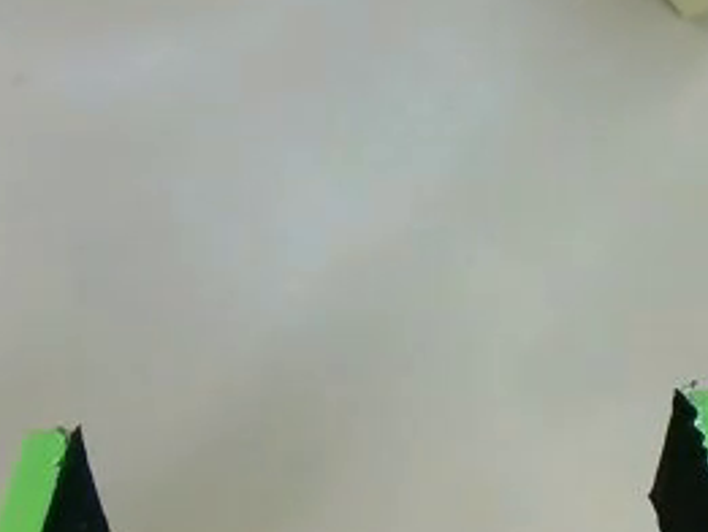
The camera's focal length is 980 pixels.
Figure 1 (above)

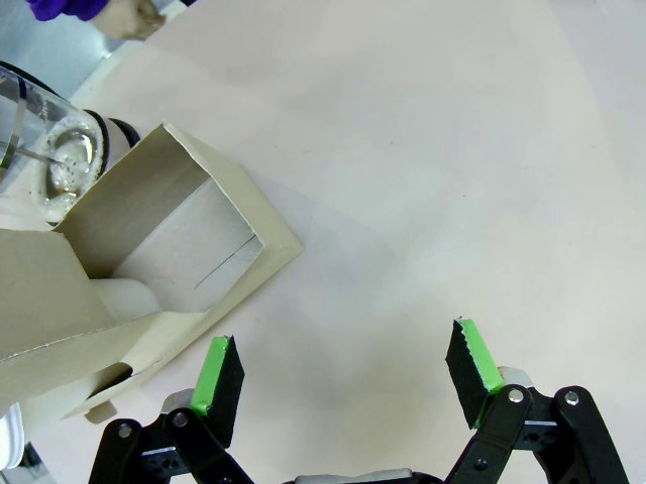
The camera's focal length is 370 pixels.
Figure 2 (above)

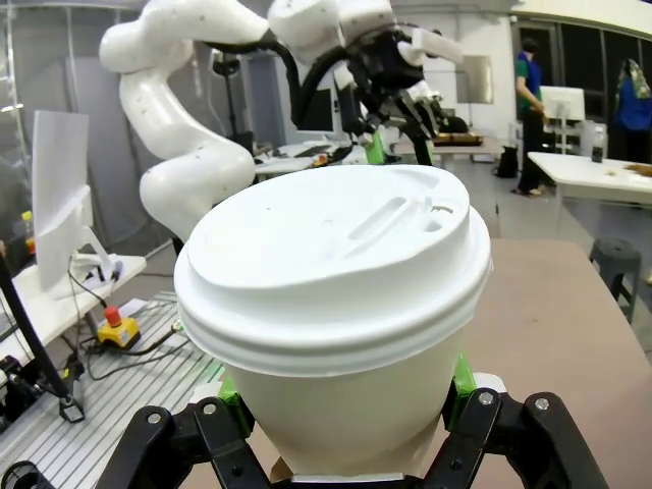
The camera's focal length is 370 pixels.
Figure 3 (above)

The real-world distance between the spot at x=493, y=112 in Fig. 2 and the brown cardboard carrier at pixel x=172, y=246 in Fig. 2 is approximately 252 millimeters.
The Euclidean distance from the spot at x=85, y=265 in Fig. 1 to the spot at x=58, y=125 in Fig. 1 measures 51 millimeters.
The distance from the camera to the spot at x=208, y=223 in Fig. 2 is 253 millimeters.
